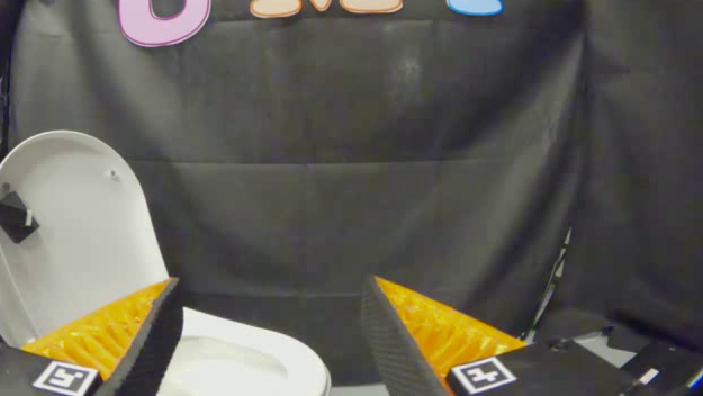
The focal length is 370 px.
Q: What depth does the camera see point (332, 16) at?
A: 704 millimetres
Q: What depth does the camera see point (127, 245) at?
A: 618 millimetres
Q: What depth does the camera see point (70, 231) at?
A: 494 millimetres
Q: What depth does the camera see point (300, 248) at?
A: 851 millimetres
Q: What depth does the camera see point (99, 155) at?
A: 540 millimetres
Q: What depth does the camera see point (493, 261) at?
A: 911 millimetres
